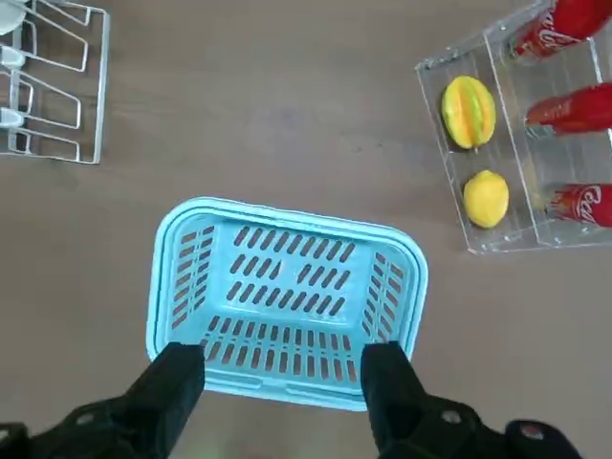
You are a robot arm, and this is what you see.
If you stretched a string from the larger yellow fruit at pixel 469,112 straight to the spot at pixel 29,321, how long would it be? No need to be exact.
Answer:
The vector from the larger yellow fruit at pixel 469,112 to the spot at pixel 29,321 has a length of 78cm.
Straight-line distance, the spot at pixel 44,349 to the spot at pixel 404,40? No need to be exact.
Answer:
The 3D distance between the spot at pixel 44,349 and the spot at pixel 404,40 comes to 78cm.
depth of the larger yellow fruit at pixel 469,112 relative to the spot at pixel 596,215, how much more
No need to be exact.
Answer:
In this image, the larger yellow fruit at pixel 469,112 is behind the spot at pixel 596,215 by roughly 10cm.
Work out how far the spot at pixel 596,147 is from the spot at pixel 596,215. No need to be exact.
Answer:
The spot at pixel 596,147 and the spot at pixel 596,215 sit about 23cm from each other.
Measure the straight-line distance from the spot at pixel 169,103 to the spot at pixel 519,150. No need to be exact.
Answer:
A straight line from the spot at pixel 169,103 to the spot at pixel 519,150 would be 56cm long.
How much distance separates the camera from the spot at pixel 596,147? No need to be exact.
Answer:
In this image, the depth of the spot at pixel 596,147 is roughly 57cm.
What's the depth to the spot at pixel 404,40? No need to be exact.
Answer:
From where the picture was taken, the spot at pixel 404,40 is about 56cm away.
